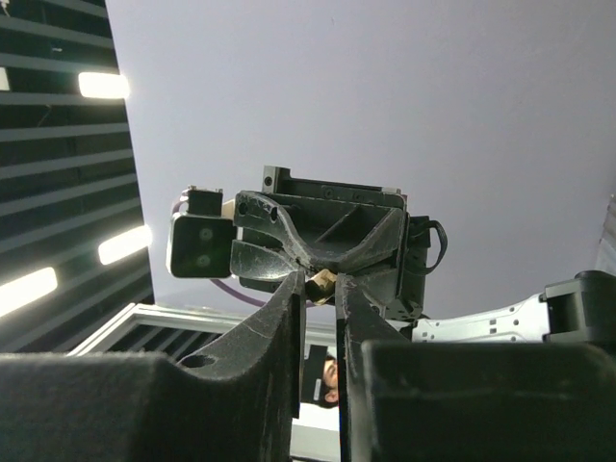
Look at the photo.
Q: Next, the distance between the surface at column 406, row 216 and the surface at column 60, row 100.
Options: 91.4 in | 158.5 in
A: 91.4 in
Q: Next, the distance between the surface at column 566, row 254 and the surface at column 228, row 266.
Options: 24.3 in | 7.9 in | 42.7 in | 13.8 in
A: 24.3 in
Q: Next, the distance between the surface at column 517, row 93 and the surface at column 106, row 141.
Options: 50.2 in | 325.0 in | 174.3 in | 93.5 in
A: 93.5 in
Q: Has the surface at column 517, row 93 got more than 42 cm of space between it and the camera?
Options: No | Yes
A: Yes
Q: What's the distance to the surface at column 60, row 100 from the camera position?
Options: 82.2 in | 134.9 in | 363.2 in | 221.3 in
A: 82.2 in
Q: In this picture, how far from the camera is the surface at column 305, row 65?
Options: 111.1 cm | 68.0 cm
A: 68.0 cm
